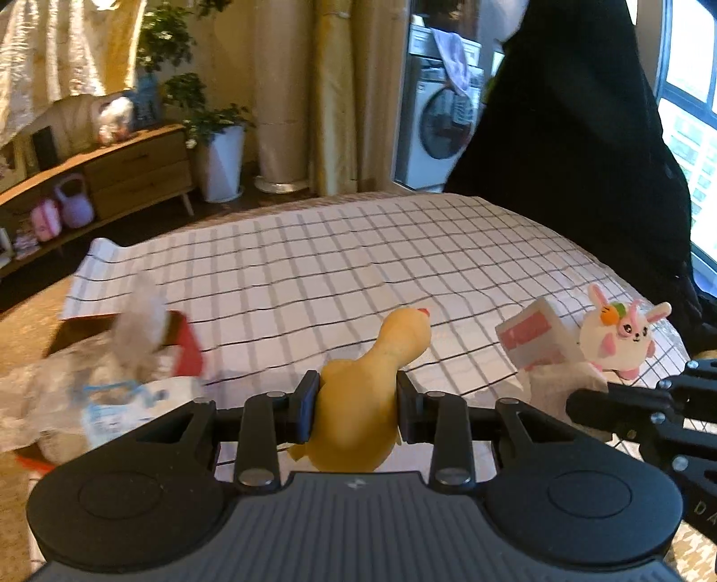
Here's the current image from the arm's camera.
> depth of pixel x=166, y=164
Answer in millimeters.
Approximately 1298 mm.
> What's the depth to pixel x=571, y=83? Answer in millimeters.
Approximately 525 mm.
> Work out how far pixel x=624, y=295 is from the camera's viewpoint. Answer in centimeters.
Approximately 45.8 cm.
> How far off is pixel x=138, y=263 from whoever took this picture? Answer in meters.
Approximately 0.463 m.
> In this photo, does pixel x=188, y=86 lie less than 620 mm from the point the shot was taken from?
No.
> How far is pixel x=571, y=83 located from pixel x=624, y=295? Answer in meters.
Approximately 0.489 m.
